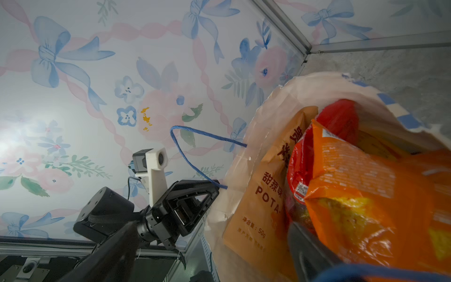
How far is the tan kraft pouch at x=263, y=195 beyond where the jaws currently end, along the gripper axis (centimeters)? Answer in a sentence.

Depth-wise, along the approach, the tan kraft pouch at x=263, y=195 lies in front of the fingers by 10.4cm.

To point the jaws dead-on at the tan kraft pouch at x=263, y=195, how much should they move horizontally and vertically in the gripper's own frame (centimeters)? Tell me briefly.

It's 6.5cm to the right and 7.4cm down.

